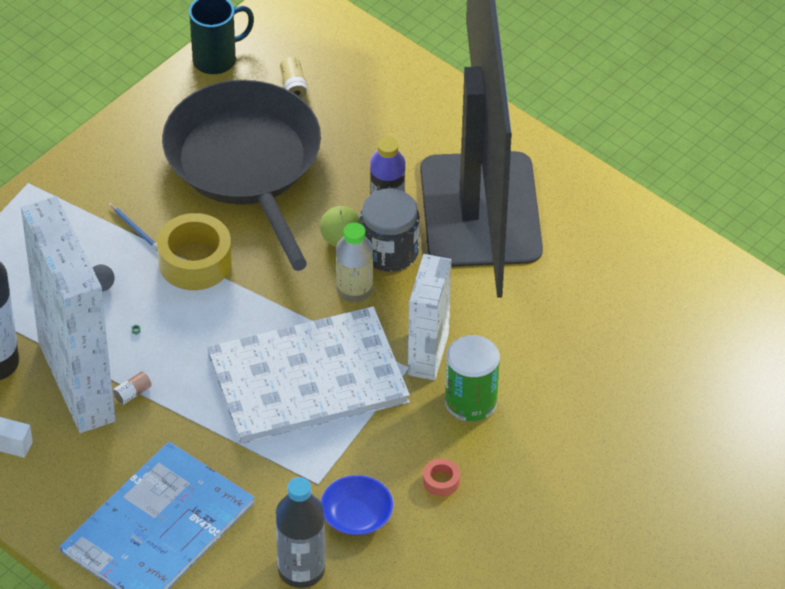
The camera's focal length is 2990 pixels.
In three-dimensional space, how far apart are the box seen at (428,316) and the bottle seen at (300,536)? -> 0.40 meters
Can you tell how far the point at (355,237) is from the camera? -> 4.26 meters
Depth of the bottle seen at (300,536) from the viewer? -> 3.93 meters
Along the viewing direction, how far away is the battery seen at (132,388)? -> 4.21 meters
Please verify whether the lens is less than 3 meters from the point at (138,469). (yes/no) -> no
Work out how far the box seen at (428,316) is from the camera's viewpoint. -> 4.15 meters
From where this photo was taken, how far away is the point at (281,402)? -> 4.20 meters
